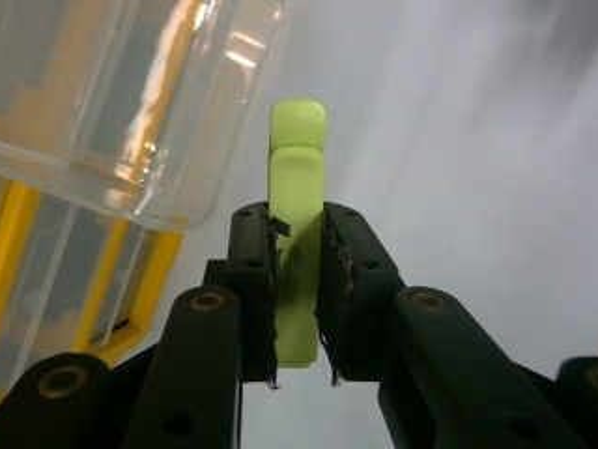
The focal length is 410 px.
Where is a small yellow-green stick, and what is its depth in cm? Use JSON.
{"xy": [298, 122], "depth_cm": 8.0}
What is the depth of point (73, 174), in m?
0.208
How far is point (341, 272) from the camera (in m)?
0.080
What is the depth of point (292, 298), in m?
0.093
